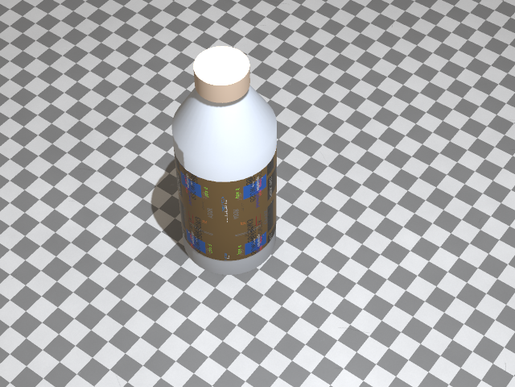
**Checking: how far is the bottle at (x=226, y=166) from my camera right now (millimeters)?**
599

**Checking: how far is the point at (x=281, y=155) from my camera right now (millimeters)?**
740

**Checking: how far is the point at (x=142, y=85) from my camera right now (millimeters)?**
783

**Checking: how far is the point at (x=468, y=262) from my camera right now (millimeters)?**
683

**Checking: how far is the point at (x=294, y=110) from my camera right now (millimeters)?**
766

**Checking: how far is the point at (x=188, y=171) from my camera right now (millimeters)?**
614

